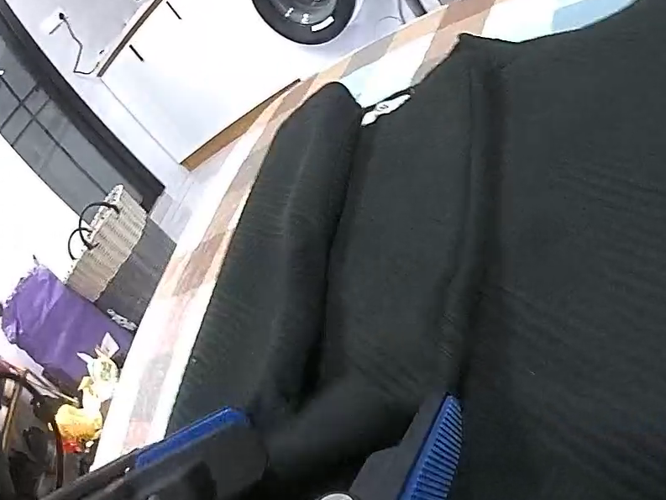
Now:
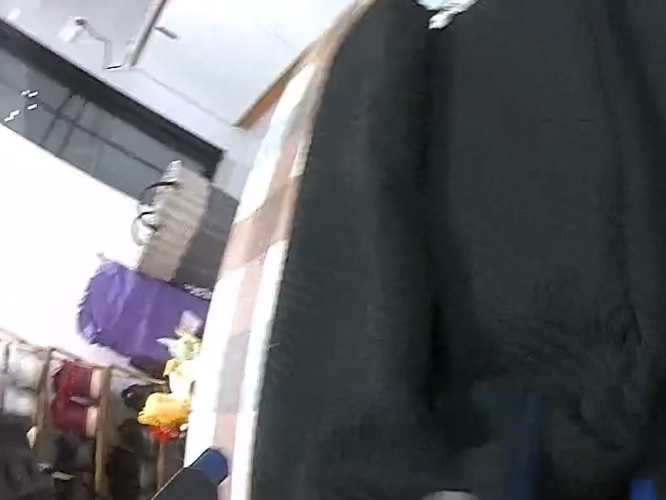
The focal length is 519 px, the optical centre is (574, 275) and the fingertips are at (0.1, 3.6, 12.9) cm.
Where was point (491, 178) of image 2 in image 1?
[380, 254]
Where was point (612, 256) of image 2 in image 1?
[434, 319]
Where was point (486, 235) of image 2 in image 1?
[369, 294]
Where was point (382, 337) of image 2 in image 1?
[277, 361]
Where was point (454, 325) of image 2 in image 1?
[328, 357]
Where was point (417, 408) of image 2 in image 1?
[290, 418]
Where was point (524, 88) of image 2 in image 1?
[415, 191]
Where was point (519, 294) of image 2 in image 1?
[374, 338]
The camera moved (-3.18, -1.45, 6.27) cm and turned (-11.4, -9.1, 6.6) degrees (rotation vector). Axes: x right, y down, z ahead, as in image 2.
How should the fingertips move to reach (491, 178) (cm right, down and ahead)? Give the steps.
In image 1: (380, 254)
Lens distortion: too large to triangulate
Estimated depth ≈ 18.4 cm
Right of the camera = (x - centre x) · depth / focal length = (491 - 574) · 18.4 / 519 = -2.9 cm
Down from the camera = (y - centre y) · depth / focal length = (178 - 275) · 18.4 / 519 = -3.4 cm
Offset = (right, down, depth) - fingertips = (-2.9, -3.4, 18.4) - (0.1, 3.6, 12.9) = (-3.0, -7.0, 5.5) cm
Between the fingers? no
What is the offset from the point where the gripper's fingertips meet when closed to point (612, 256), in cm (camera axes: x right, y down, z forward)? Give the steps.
In image 1: (434, 319)
Lens distortion: small
Without the rotation = (434, 319) rotated by (11.4, 9.1, -6.6) degrees = (519, 226)
Disparity in x = 519 - 612 = -93 px
Pixels from centre = 519 - 574 = -55 px
Depth = (focal length · move right - pixels from centre · move ahead) / disparity = (519 · (-3.18) - (-55) · 6.27) / (-93) = (-1650.42 - (-344.85)) / (-93) = -1305.57 / (-93) = 14.0 cm
Right of the camera = (x - centre x) · depth / focal length = (612 - 574) · 14.0 / 519 = 1.0 cm
Down from the camera = (y - centre y) · depth / focal length = (256 - 275) · 14.0 / 519 = -0.5 cm
Offset = (right, down, depth) - fingertips = (1.0, -0.5, 14.0) - (0.1, 3.6, 12.9) = (0.9, -4.1, 1.1) cm
Between the fingers? no
